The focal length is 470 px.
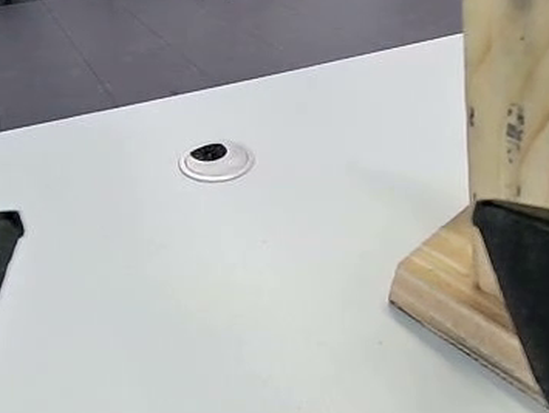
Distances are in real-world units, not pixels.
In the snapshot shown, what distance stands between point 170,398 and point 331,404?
79 mm

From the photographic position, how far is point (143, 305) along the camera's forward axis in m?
0.278

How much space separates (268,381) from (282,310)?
0.047 metres

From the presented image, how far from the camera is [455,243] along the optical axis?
0.283 meters

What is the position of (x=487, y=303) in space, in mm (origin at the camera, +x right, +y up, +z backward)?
(105, -48, -249)

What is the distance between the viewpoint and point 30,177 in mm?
382

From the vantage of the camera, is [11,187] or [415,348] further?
[11,187]

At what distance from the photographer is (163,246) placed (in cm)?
32.0

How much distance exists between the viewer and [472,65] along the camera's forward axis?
187mm

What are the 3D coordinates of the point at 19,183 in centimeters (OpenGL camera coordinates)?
(-21.6, 2.0, -37.3)

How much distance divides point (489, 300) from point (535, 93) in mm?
114

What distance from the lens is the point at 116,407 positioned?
22.5cm

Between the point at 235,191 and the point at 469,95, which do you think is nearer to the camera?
the point at 469,95

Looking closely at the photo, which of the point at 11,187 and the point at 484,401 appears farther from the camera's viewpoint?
the point at 11,187

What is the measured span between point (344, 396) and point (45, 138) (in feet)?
1.168

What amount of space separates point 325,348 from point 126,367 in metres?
0.107

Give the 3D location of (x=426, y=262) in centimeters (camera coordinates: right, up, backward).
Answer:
(8.2, -3.1, -27.1)

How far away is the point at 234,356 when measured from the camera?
0.252 meters

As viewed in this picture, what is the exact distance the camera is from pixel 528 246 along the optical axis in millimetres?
86

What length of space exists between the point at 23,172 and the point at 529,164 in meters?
0.369

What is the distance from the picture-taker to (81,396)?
229 mm
